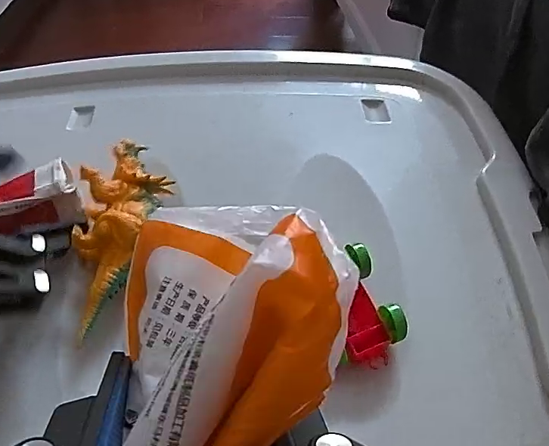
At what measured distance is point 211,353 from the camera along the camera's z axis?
7.5 centimetres

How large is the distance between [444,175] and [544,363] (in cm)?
14.3

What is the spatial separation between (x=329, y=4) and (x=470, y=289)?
133.9 centimetres

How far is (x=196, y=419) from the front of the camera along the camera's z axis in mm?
74

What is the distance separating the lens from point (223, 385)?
2.96 inches

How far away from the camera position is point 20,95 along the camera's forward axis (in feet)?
1.17

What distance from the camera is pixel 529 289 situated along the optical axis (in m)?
0.24

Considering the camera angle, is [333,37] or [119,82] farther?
[333,37]

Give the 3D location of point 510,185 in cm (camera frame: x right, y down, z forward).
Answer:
(16.5, -2.7, 29.4)

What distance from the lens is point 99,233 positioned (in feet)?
0.73

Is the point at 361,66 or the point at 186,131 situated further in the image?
the point at 361,66

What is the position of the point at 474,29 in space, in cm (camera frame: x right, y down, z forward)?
(19.5, -18.1, 38.5)

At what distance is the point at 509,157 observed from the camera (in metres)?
0.31

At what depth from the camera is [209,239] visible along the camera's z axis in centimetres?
9.1

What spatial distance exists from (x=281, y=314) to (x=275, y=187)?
216 mm

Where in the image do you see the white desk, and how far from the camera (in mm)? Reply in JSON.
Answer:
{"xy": [447, 196], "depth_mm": 294}

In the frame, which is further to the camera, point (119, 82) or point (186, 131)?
point (119, 82)

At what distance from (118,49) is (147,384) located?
1254mm
